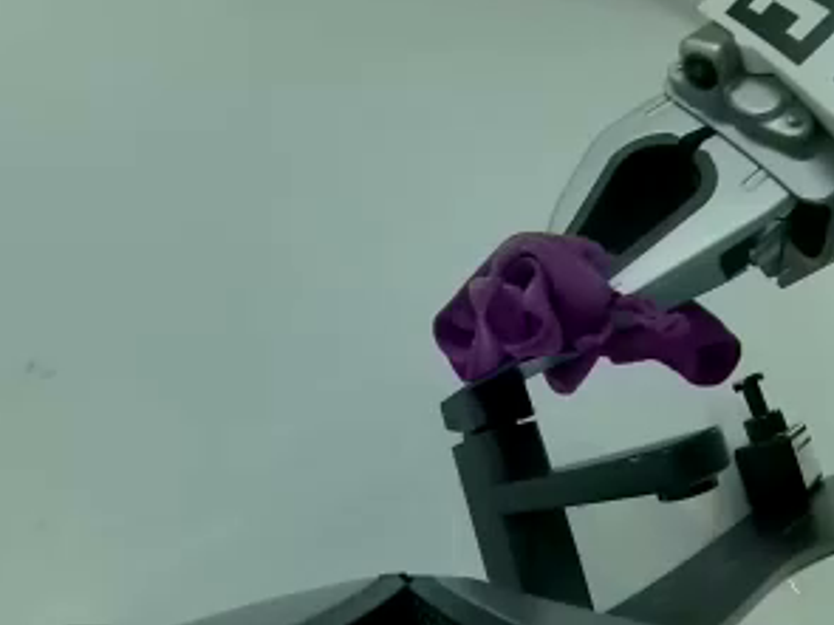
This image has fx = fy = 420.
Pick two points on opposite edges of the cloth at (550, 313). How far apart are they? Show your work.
Physical size ~ 12.6 cm
Opposite edges: (439, 313), (705, 313)
Size in the image = 705 - 439 = 266 px
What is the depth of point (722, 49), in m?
0.142
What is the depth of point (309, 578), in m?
0.237
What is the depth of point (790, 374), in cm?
50.2
